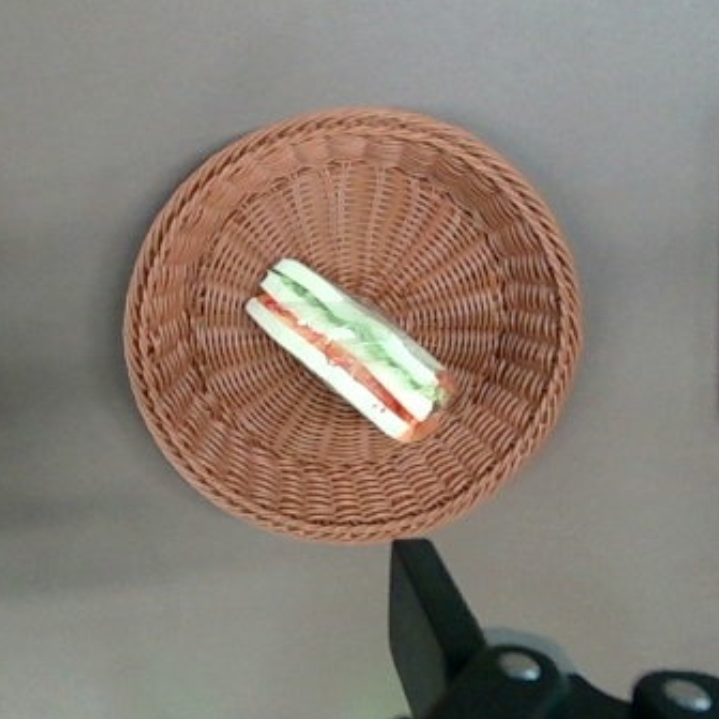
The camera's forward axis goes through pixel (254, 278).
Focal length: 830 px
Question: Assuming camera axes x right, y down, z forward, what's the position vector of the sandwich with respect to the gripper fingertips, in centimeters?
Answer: (6.5, -1.7, 33.9)

